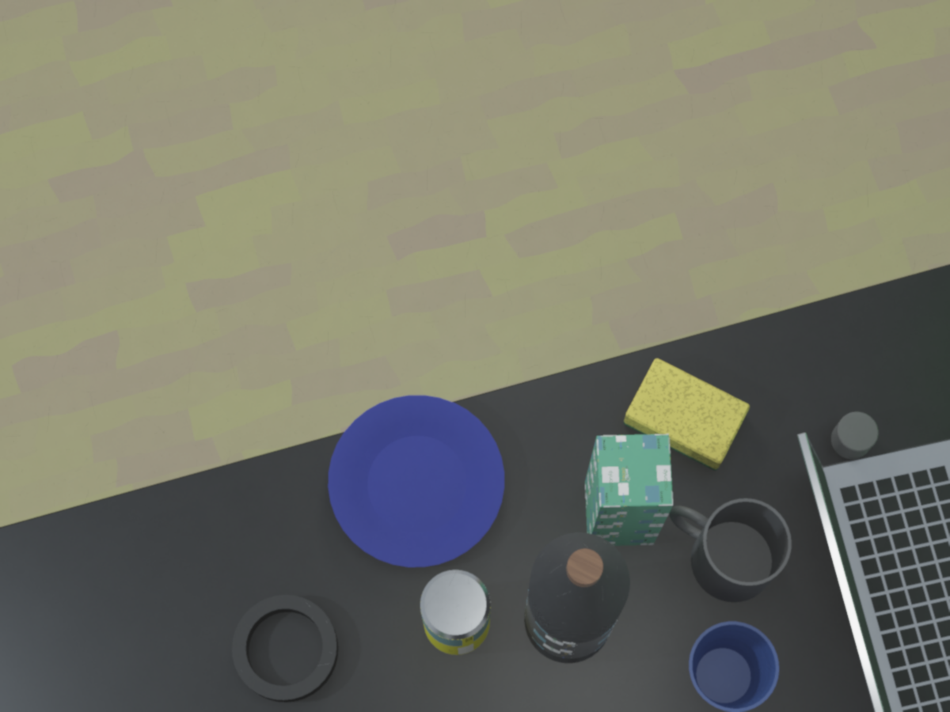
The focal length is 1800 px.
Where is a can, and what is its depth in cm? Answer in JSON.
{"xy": [456, 611], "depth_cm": 169.2}
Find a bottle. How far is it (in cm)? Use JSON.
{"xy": [575, 596], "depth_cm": 154.2}
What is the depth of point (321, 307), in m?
2.866
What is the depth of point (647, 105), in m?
2.963
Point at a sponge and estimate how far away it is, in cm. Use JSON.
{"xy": [686, 414], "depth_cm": 183.4}
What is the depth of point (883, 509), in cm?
183.0
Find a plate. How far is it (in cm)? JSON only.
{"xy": [416, 481], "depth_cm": 184.8}
